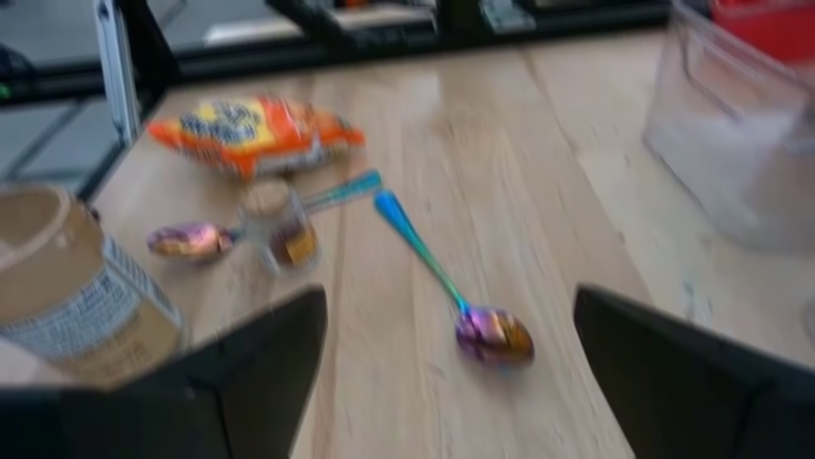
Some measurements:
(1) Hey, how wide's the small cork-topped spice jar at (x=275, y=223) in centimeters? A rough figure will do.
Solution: About 4 cm across.
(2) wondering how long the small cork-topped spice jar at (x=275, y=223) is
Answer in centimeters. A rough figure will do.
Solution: Best guess, 6 cm.
